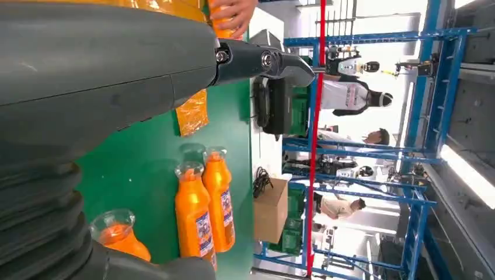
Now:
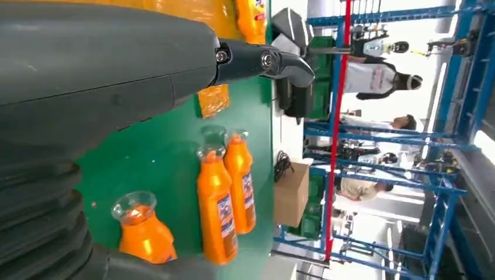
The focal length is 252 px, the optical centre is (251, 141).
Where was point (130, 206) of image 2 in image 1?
[107, 225]
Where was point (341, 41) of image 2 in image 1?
[316, 60]
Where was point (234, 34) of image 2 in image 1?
hidden
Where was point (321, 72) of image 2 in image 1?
[299, 89]
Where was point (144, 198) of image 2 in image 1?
[122, 216]
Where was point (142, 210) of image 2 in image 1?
[120, 228]
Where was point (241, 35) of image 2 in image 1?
hidden
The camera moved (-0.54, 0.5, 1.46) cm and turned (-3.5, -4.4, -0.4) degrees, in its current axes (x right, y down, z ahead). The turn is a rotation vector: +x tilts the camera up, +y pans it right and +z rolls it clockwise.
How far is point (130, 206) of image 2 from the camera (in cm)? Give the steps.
Match in image 1: (107, 225)
Lens distortion: small
Without the rotation = (107, 225) rotated by (3.5, 4.4, 0.4) degrees = (133, 204)
Parallax in x = 133 − 130 = 3 px, too small to triangulate
Estimated depth ≈ 38.9 cm
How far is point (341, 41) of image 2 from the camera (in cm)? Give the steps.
Match in image 1: (316, 60)
Lens distortion: small
Without the rotation = (316, 60) rotated by (3.5, 4.4, 0.4) degrees = (339, 41)
Parallax in x = 339 − 341 = -2 px, too small to triangulate
Estimated depth ≈ 248.4 cm
